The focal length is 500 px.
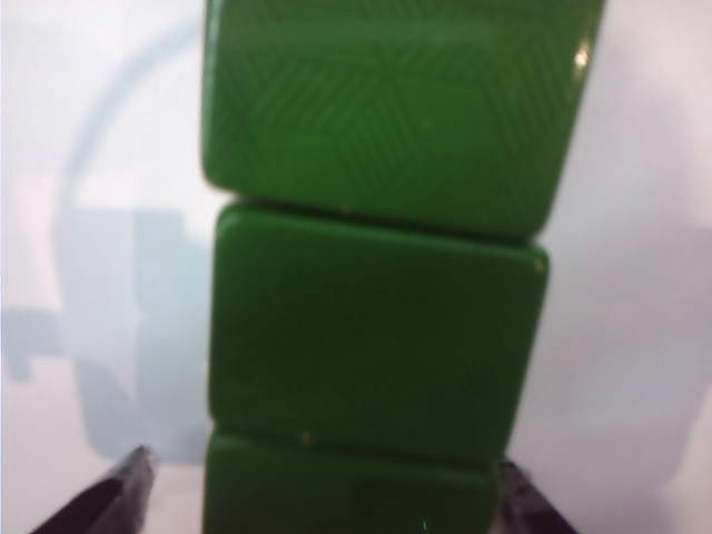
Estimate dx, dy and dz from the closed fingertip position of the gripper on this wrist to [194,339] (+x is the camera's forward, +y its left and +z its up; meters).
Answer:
(0.024, 0.031, 0.021)

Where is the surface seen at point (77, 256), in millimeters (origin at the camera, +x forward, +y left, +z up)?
(114, 65, 3)

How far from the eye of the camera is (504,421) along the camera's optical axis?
0.07 m

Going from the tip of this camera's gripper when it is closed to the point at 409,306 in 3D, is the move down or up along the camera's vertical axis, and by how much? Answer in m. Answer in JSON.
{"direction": "up", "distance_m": 0.033}

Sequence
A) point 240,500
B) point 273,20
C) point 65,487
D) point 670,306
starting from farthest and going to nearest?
point 65,487 > point 670,306 > point 240,500 > point 273,20

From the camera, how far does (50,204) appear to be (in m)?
0.11

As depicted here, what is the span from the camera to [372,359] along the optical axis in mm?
68

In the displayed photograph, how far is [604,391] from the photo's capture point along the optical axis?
4.61 inches

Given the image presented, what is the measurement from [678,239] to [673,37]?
0.130ft

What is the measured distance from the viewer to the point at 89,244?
113mm

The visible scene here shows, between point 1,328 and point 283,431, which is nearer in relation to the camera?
point 283,431

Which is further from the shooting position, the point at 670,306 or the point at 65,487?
the point at 65,487

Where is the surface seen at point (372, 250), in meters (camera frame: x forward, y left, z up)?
(0.064, -0.001, 0.002)

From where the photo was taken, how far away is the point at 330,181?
0.06 meters

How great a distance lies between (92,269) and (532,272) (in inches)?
3.85

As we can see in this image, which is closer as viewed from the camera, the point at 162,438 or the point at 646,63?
the point at 646,63

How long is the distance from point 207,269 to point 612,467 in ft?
0.35

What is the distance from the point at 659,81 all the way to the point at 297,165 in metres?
0.08

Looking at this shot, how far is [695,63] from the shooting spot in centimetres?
9.6

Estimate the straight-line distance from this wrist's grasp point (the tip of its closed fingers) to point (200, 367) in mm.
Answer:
43

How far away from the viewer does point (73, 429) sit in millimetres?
129

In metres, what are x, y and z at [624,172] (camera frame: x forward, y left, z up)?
(0.102, -0.052, 0.019)

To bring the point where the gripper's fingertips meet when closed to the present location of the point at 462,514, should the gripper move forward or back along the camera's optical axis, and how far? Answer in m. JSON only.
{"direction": "back", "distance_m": 0.020}

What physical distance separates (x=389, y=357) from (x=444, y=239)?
0.058 feet

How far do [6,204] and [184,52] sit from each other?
53 mm

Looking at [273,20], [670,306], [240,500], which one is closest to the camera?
[273,20]

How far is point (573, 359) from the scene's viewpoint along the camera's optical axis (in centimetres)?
11.5
